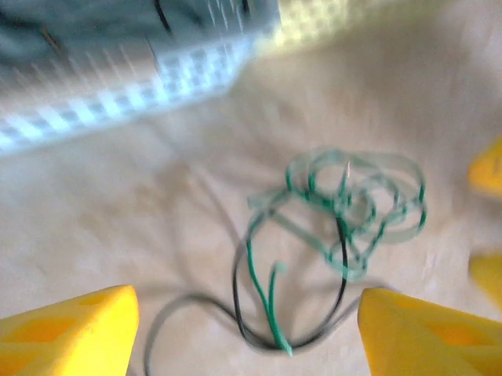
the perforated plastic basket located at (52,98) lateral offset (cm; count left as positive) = +8
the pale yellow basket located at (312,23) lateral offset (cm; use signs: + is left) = -4
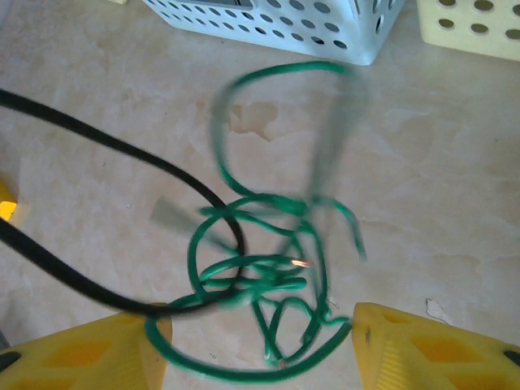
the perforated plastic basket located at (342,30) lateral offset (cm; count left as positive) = -4
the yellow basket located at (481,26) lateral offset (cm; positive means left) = -10
